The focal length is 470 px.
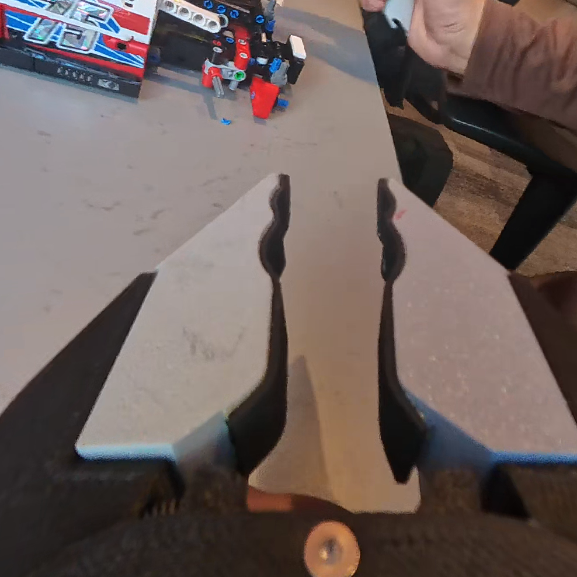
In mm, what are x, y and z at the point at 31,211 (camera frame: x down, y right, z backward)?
(-32, -99, -193)

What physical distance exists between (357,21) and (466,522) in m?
0.493

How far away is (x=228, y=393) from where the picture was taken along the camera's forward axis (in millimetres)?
75

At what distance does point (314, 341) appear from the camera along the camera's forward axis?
8.14 inches

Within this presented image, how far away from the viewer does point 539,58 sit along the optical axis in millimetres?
349

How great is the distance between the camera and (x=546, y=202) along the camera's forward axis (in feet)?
1.518

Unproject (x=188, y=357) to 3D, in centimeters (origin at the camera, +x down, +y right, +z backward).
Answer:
(1.0, -1.6, -8.1)

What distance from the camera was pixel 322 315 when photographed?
216mm

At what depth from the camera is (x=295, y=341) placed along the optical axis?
20.3 cm

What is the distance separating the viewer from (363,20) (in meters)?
0.449

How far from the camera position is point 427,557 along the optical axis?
0.053 metres

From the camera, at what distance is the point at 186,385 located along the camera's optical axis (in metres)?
0.077

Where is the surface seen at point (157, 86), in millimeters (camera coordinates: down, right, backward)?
(-117, -74, -265)
